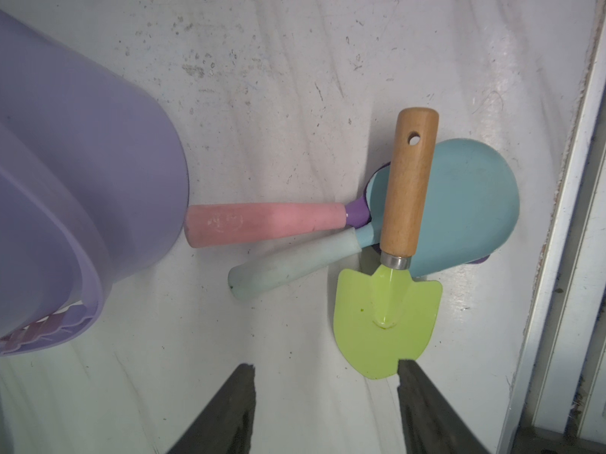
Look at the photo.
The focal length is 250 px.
Q1. Compute the lateral displacement of the wood handle @ column 416, row 123 from the center of the fingertips. Report lengths in cm. Answer in JSON. Use signs: + is right.
A1. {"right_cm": 5}

Q2. Would the gripper still be short of the wood handle @ column 416, row 123 after advancing 4 cm in the direction it points? Answer in JSON.
A2. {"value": true}

Q3. The yellow shovel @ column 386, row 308 — how far ahead of the fingertips along the approach axis (cm)? Answer in JSON.
A3. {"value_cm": 7}

Q4. From the camera's perspective on the wrist, up or down to point at the wood handle @ column 416, row 123? Answer in JSON.
A4. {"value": "up"}

Q5. Where does the yellow shovel sit laterally compared with the fingertips (cm)? Answer in JSON. Positive means right.
A5. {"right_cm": 5}

